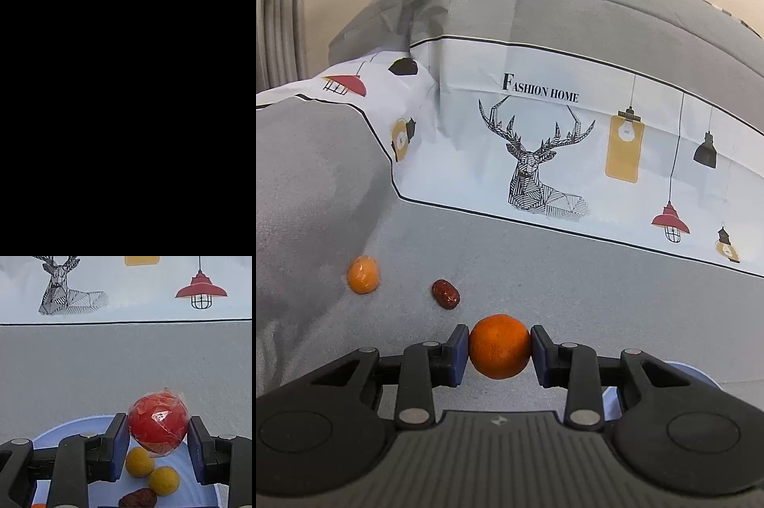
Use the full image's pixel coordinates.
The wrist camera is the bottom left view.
the red wrapped fruit at (158, 423) depth estimate:
13.1 centimeters.
the dark dried fruit at (139, 497) z-depth:
23.6 centimeters.
gripper opening for the red wrapped fruit at (158, 423):
2.8 centimeters.
